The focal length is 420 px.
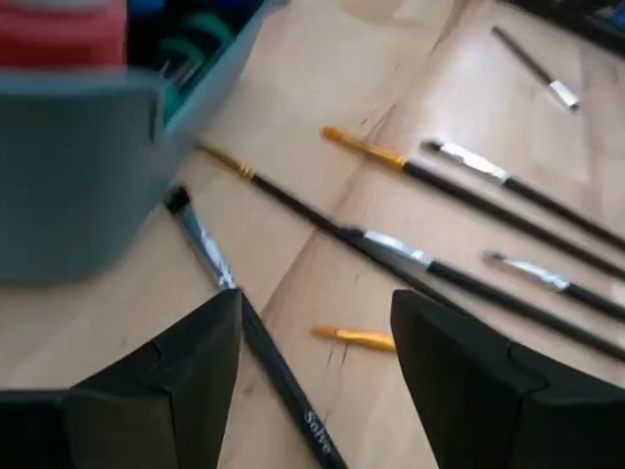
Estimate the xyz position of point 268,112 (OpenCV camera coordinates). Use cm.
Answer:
(-2.3, -6.2, 21.6)

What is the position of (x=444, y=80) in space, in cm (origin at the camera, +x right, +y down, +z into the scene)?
(9.6, -11.3, 31.7)

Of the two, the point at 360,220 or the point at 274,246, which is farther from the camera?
the point at 360,220

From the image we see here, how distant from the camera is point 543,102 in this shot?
13.90 inches

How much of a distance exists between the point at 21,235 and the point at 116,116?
43mm

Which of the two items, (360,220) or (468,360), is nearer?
(468,360)

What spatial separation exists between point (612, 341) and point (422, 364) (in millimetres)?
150

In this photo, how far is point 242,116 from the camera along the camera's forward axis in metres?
0.206

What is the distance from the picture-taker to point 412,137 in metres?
0.248

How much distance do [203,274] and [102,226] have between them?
0.041m

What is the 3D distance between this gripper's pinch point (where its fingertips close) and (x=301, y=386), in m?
0.033

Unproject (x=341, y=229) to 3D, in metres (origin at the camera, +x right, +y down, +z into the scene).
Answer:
(0.012, -0.002, 0.176)

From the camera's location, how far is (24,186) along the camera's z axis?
86 mm

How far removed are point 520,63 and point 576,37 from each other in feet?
0.633

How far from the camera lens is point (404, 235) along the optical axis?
0.624 ft

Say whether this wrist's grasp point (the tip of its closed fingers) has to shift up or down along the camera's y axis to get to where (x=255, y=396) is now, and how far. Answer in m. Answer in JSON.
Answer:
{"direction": "down", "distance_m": 0.028}

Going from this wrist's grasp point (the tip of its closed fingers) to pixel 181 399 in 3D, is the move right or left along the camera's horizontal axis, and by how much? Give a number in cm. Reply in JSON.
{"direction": "left", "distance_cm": 2.2}

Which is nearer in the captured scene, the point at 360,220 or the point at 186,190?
the point at 186,190

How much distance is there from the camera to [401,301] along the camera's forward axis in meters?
0.101

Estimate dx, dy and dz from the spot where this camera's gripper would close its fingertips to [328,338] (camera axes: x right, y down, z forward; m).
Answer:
(0.004, 0.015, 0.033)

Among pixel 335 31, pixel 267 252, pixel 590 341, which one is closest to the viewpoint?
pixel 267 252

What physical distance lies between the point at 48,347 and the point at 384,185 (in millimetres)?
156

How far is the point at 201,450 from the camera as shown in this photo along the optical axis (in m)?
0.073

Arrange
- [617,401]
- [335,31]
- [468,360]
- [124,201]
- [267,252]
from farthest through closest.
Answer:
[335,31] → [267,252] → [124,201] → [468,360] → [617,401]

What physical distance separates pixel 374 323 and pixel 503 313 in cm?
6.3

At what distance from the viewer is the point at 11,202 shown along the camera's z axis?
0.293ft

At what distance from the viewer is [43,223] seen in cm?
9.8
